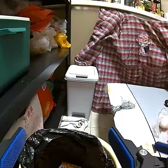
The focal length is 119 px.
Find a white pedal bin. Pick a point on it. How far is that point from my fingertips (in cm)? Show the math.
Where the fingertips would meet: pixel (67, 127), depth ≈ 13.1 cm
White pedal bin: pixel (80, 88), depth ≈ 69.0 cm
Forward = object depth - fingertip depth = 69.0 - 13.1 = 55.9 cm
Right of the fingertips ≈ 7.7 cm
Down from the fingertips ≈ -8.1 cm
Straight-line distance = √(forward² + right² + down²) = √(55.9² + 7.7² + (-8.1)²) = 57.0 cm
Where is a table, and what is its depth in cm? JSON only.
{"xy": [144, 101], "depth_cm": 48.9}
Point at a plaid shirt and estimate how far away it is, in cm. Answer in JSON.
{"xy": [144, 51], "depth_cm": 65.4}
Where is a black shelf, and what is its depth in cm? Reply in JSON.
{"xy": [21, 86], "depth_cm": 26.4}
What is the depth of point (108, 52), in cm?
76.8
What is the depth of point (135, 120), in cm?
38.2
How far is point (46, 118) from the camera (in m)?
0.650
